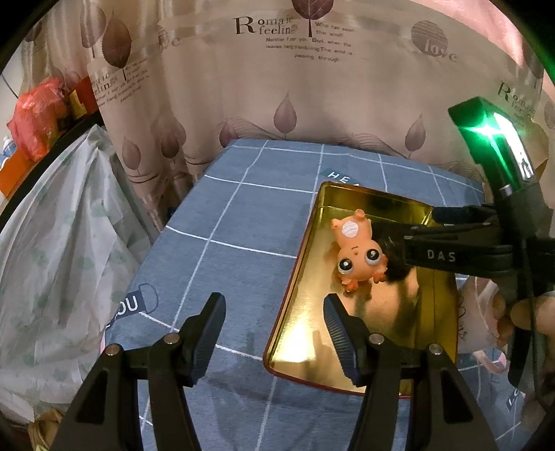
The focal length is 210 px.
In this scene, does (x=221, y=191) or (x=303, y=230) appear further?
(x=221, y=191)

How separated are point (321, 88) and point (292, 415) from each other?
484 millimetres

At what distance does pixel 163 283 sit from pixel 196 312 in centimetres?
6.2

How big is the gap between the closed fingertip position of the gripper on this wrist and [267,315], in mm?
97

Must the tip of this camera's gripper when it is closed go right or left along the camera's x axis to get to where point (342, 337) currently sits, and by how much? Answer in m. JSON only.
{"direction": "right", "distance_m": 0.031}

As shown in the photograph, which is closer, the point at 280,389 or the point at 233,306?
the point at 280,389

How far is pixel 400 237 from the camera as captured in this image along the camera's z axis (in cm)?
17.4

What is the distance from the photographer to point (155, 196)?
1.786 feet

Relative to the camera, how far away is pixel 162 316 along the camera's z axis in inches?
8.43

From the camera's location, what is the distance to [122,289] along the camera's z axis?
512 mm

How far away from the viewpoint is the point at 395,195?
0.24 metres

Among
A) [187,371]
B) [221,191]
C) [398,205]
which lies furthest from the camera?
[221,191]

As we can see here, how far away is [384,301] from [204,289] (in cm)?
20.9

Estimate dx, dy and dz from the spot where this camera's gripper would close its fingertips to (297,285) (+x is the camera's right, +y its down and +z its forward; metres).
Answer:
(0.026, 0.016, 0.099)

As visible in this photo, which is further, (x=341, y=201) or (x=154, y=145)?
(x=154, y=145)

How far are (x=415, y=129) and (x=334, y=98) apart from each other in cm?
18.4

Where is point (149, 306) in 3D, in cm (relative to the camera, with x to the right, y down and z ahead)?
(-15.1, 8.3, 21.9)

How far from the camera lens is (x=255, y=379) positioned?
172 millimetres

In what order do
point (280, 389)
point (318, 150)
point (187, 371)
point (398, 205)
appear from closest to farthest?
1. point (187, 371)
2. point (280, 389)
3. point (398, 205)
4. point (318, 150)

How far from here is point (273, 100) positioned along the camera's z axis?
14.45 inches

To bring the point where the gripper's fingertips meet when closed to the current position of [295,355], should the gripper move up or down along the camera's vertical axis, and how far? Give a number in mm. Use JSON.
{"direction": "down", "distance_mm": 79}

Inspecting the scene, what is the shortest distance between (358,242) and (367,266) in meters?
0.03

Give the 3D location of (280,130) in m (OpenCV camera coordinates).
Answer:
(0.014, -0.236, 0.420)

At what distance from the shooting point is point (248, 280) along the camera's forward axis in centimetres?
24.3

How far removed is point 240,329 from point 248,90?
427 millimetres

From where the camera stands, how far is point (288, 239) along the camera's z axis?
0.28m

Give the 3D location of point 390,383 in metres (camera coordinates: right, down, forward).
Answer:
(0.037, 0.046, 0.049)
